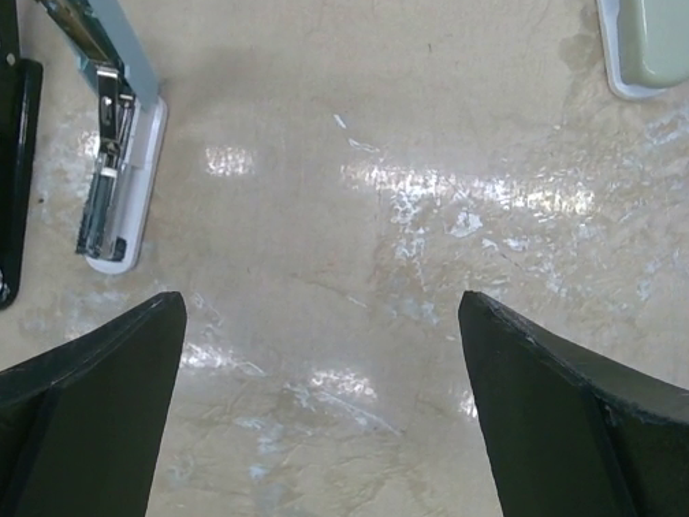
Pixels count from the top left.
Q1. distance from the spot at [302, 343] to the spot at [584, 71] (centimeters)? Number only.
A1. 20.8

Q2. Estimate the real-world distance between the spot at [153, 77] and the spot at [282, 341]. Give it in centimeters. Number only.
A2. 15.8

Q3. What's the distance from my viewpoint to the spot at [282, 341] (centimeters)? Number only.
A3. 30.1

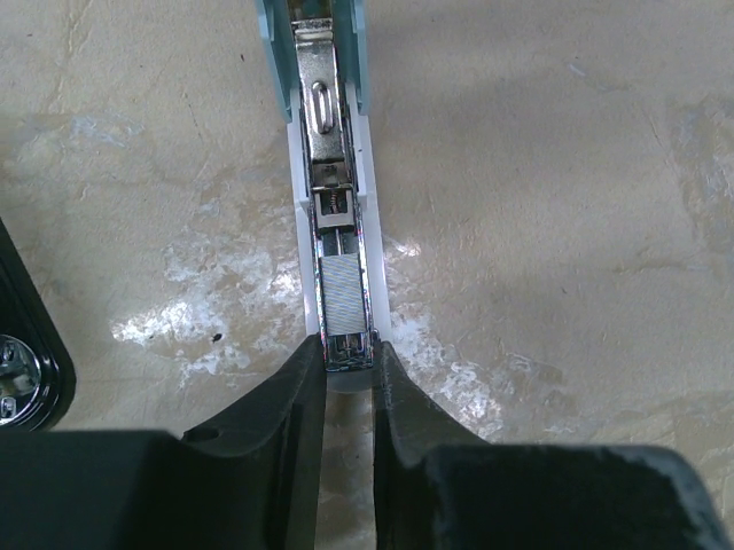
Q4. distance from the spot at [383, 245] to the spot at [227, 370] (centimeters)? Number only.
A4. 7.2

Q5. Estimate the real-world distance between the spot at [110, 321] and the spot at [99, 414]. Give it in centimeters. Number only.
A5. 3.1

Q6. What's the distance from my viewpoint to the spot at [256, 205] (centimeters)? Number only.
A6. 16.4

